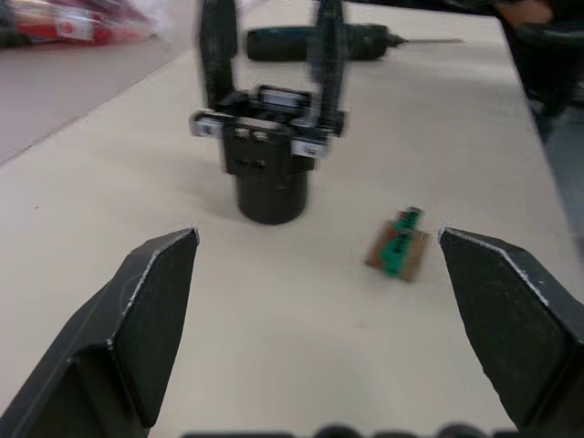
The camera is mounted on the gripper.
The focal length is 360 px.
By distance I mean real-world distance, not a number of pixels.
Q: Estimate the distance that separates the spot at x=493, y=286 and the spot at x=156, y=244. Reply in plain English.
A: The vector from the spot at x=493, y=286 to the spot at x=156, y=244 has a length of 75 mm.
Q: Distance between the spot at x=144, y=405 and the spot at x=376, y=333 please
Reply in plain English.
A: A string stretched from the spot at x=144, y=405 to the spot at x=376, y=333 would measure 127 mm.
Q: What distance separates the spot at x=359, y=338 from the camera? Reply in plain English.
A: The range from the camera to the spot at x=359, y=338 is 169 mm.
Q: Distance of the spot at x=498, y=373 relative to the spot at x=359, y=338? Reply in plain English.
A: A straight line from the spot at x=359, y=338 to the spot at x=498, y=373 would be 98 mm long.
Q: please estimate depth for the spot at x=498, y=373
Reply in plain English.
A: In this image, the depth of the spot at x=498, y=373 is roughly 75 mm.
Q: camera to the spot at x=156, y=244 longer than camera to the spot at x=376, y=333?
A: No.
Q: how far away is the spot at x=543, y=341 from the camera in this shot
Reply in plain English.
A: Along the camera's viewing axis, the spot at x=543, y=341 is 62 mm out.
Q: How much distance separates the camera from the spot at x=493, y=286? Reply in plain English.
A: In camera coordinates, the spot at x=493, y=286 has a depth of 76 mm.
